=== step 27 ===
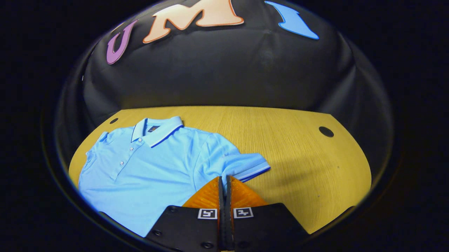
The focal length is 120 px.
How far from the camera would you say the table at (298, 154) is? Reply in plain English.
Its depth is about 18.0 centimetres.

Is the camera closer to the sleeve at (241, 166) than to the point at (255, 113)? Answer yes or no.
Yes

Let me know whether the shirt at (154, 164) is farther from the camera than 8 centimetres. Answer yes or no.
Yes

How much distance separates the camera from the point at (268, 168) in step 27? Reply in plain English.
Depth: 15.8 centimetres.

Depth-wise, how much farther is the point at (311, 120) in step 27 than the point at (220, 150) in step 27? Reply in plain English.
by 7.9 centimetres

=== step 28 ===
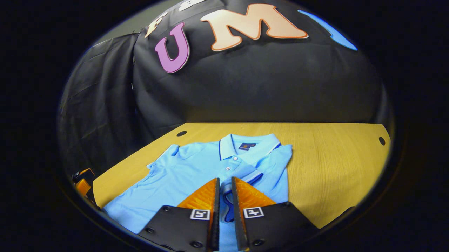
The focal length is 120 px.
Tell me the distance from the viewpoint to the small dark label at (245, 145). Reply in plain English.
30.2 centimetres from the camera.

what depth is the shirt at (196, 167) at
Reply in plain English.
About 25.6 centimetres from the camera.

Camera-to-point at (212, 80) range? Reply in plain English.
The depth is 40.4 centimetres.

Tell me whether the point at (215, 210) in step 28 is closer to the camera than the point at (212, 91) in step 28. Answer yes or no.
Yes

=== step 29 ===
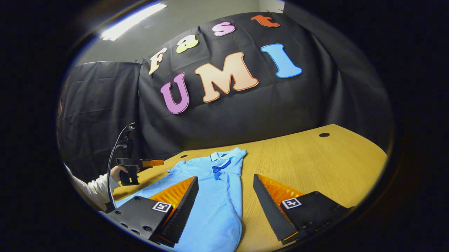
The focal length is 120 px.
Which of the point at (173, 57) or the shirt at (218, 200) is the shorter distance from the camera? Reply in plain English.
I'd say the shirt at (218, 200).

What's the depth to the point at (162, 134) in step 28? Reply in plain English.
76.5 centimetres from the camera.

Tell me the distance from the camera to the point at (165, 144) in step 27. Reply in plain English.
I'd estimate 23.0 centimetres.

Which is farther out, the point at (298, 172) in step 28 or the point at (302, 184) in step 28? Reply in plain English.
Probably the point at (298, 172) in step 28.

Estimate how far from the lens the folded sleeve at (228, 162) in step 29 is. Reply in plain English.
Around 41.7 centimetres.

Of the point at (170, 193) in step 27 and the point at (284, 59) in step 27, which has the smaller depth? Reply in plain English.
The point at (170, 193) in step 27 is closest.

